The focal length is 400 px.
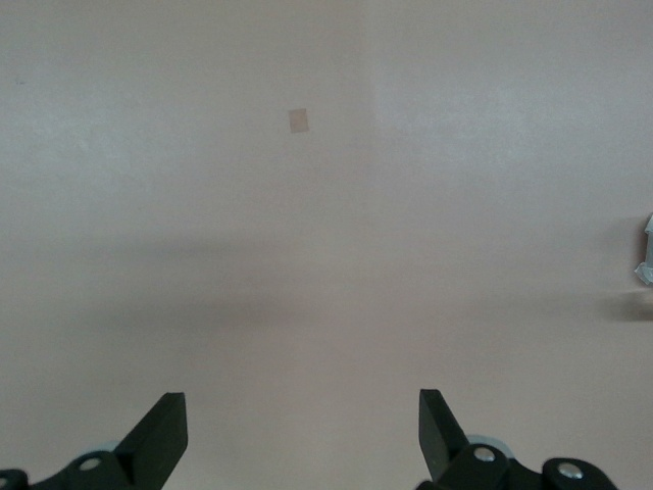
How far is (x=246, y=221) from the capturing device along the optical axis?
0.549 m

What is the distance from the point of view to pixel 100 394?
59.9 centimetres

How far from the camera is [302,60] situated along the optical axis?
51.1 centimetres

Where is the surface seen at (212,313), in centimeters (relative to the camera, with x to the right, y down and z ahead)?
(-17.0, 9.3, 57.3)

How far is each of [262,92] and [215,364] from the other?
39.3 centimetres

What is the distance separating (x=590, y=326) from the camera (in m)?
0.569

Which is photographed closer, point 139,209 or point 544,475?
point 544,475

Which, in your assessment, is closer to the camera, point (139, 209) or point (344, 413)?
point (139, 209)

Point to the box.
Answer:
(650, 251)

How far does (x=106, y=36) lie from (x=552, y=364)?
76.7 centimetres

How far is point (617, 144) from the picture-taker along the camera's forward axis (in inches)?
20.60

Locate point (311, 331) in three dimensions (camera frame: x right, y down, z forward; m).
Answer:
(-0.026, 0.119, 0.576)

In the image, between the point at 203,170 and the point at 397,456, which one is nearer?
the point at 203,170

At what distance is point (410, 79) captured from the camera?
51.3cm

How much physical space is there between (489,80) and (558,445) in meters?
0.549

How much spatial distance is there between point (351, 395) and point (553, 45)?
55.2 cm

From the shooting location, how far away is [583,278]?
55.6 cm

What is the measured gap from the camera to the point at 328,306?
22.40 inches
